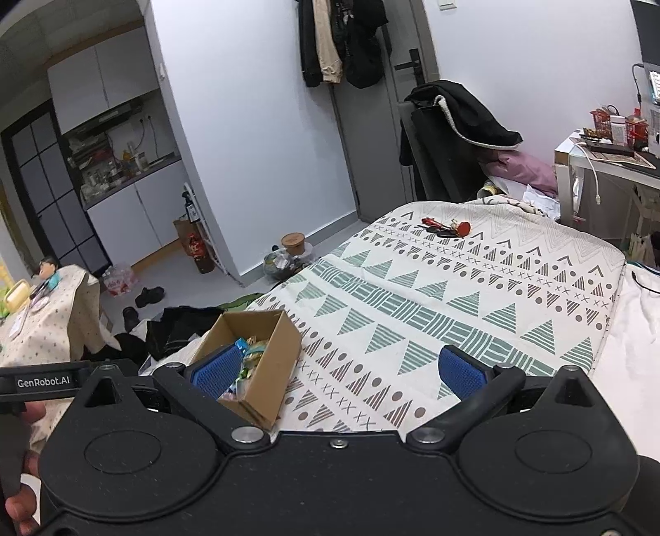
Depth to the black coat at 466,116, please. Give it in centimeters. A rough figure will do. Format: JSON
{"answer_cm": 88}
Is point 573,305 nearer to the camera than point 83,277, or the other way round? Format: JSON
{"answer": "point 573,305"}
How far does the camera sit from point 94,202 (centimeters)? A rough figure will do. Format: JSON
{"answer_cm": 193}
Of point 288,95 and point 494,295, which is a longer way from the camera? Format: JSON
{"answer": "point 288,95"}
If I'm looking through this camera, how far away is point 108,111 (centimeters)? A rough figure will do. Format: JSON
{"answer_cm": 182}
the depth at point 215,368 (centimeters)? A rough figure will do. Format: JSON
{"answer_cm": 11}
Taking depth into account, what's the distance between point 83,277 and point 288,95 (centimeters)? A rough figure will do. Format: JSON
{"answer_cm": 142}
